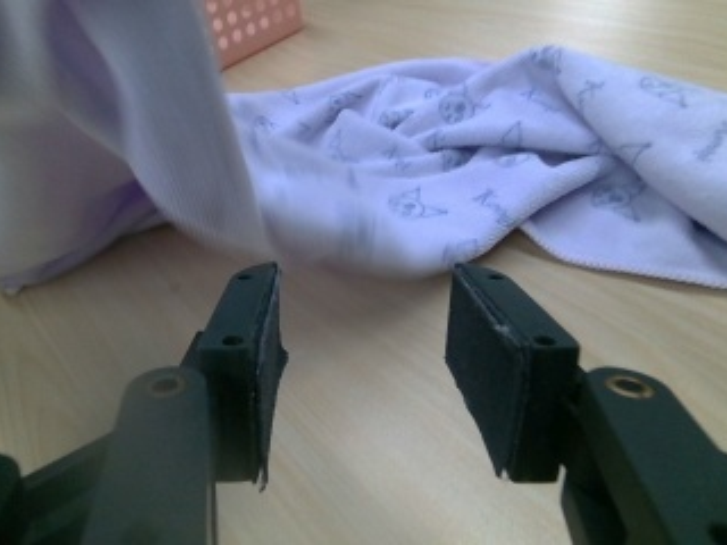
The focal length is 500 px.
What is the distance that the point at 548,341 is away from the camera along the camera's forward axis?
2.96 inches

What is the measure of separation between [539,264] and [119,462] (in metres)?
0.21

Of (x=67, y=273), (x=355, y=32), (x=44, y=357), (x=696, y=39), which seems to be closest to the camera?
(x=44, y=357)

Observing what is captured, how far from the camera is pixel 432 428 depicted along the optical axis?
18.9cm

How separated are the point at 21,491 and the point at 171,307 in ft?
0.67

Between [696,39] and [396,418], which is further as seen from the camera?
[696,39]

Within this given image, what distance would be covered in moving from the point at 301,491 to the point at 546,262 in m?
0.15

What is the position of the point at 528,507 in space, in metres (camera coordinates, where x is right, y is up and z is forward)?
(0.054, -0.077, 0.167)

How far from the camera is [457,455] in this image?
0.18 m

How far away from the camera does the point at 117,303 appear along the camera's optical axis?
0.25m

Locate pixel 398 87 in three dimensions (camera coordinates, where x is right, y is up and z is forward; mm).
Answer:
(22, 120, 322)

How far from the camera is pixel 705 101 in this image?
235 millimetres

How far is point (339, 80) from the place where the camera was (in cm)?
34.2

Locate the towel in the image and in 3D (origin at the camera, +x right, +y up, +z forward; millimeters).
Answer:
(523, 146), at (84, 67, 269)

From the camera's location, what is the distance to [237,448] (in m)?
0.07

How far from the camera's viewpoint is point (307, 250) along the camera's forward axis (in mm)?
215

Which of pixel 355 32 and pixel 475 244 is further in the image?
pixel 355 32

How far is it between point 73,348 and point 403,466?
172mm
